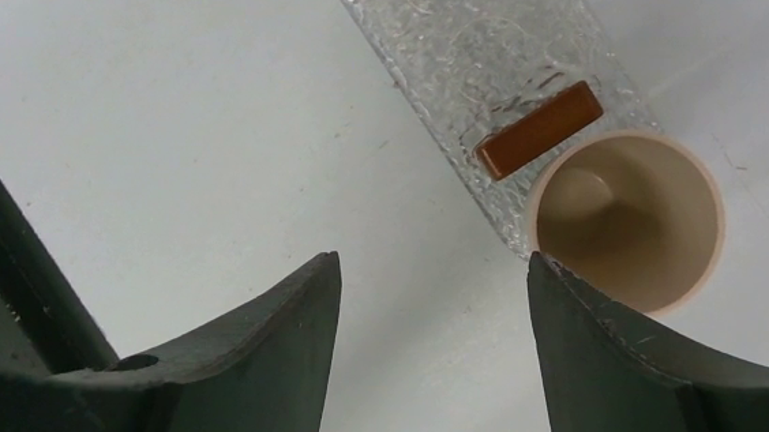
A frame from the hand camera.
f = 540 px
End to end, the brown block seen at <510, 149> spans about 5.8 cm.
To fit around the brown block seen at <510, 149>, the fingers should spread 1.9 cm.
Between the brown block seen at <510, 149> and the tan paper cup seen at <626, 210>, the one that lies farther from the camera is the tan paper cup.
